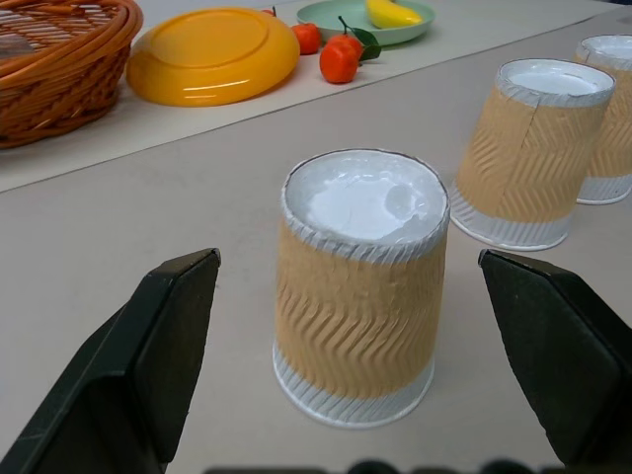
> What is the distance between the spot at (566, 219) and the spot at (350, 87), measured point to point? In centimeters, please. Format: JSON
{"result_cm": 25.7}
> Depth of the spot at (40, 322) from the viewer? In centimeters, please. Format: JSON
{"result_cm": 18.6}
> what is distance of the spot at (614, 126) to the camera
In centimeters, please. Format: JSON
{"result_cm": 21.7}
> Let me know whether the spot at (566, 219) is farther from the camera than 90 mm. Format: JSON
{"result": true}
